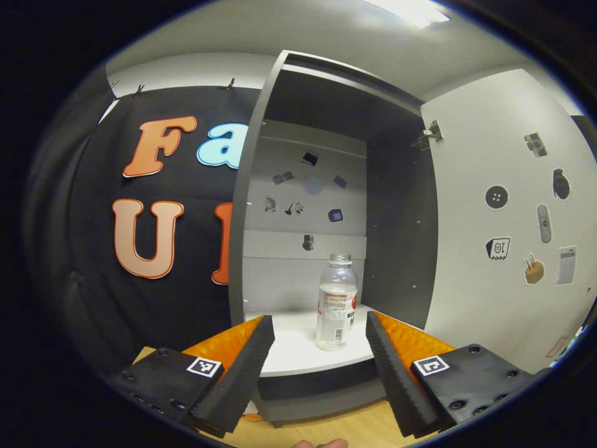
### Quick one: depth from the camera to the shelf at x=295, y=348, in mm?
286

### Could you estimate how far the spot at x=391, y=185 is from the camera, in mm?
484

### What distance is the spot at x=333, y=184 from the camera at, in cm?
57.1

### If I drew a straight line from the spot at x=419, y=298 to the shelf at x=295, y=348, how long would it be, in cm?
27.6

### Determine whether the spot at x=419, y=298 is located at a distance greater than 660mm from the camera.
No

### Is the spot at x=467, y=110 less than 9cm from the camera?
No

